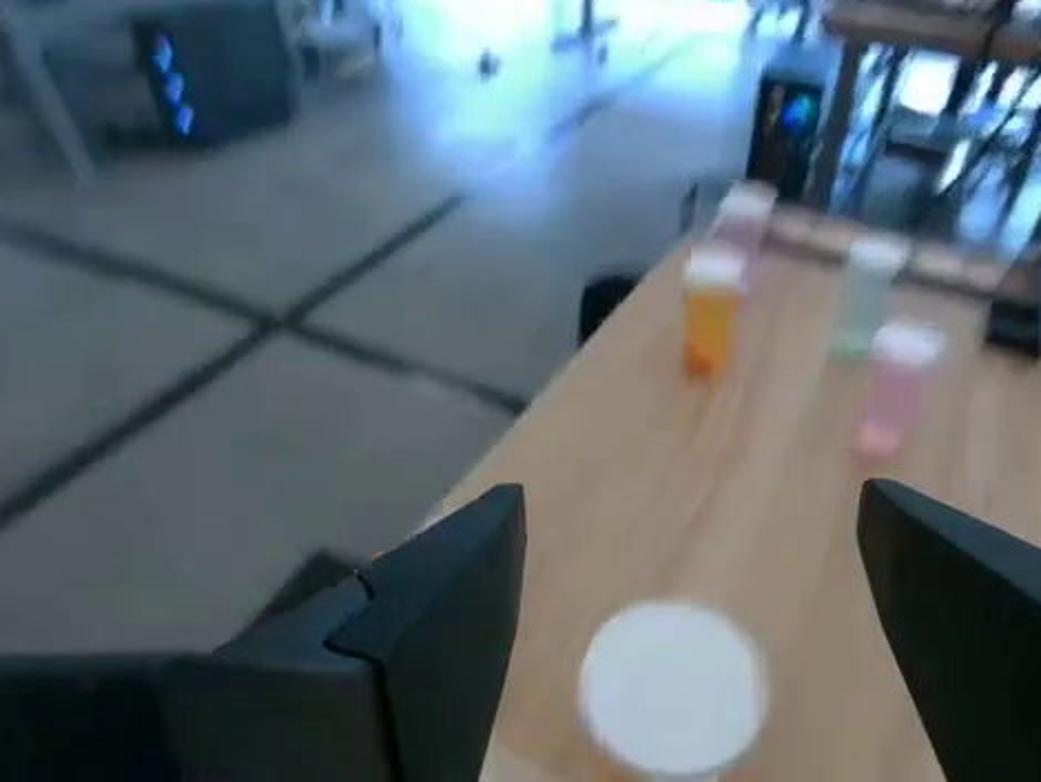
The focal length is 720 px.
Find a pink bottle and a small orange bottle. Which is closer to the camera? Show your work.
Pink bottle: pixel (909, 346), depth ≈ 29.7 cm
Small orange bottle: pixel (716, 264), depth ≈ 34.2 cm
Comparison: 29.7 < 34.2
Closer: pink bottle
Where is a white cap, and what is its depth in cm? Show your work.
Location: (672, 692)
Endpoints: (579, 688), (765, 688)
Size in pixels = 765 - 579 = 186 px
True size ≈ 6.1 cm
Distance = focal length · true size / size in pixels = 720 · 6.1 / 186 = 23.6 cm
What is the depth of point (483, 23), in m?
4.479
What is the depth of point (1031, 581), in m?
0.071
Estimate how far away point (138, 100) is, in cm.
290.3
